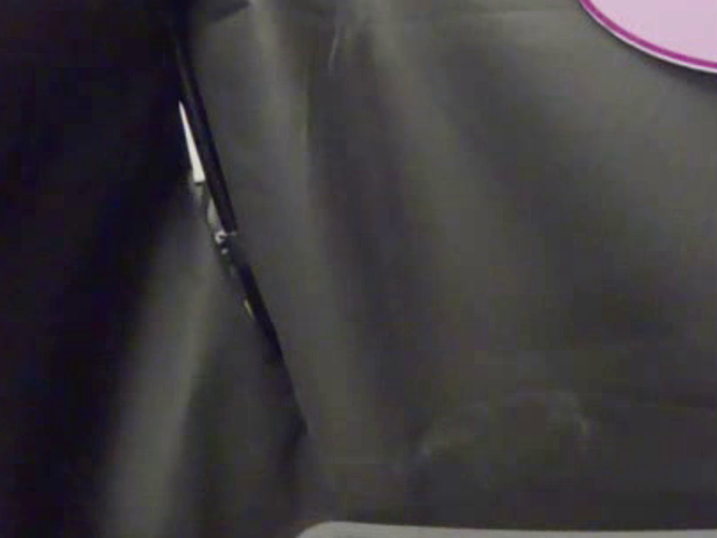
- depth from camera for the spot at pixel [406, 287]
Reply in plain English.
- 11.8 inches or so.
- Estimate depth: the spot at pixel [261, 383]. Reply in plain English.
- About 12.9 inches from the camera.
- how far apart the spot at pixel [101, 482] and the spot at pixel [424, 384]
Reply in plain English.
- About 8.3 inches apart.
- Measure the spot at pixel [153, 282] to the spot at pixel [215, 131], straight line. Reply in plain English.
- Approximately 4.0 inches.
